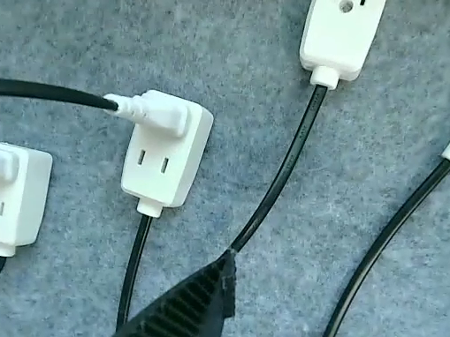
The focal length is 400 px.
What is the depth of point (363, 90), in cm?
18.1
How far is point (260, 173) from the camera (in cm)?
18.7
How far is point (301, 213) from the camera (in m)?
0.18
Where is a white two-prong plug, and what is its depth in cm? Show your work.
Location: (173, 125)
Endpoints: (156, 91), (177, 206)
Size in the image = √((177 - 156)² + (206 - 91)²) = 117 px
Real size ≈ 5.1 cm
Depth = focal length · real size / size in the image = 400 · 5.1 / 117 = 17.4 cm
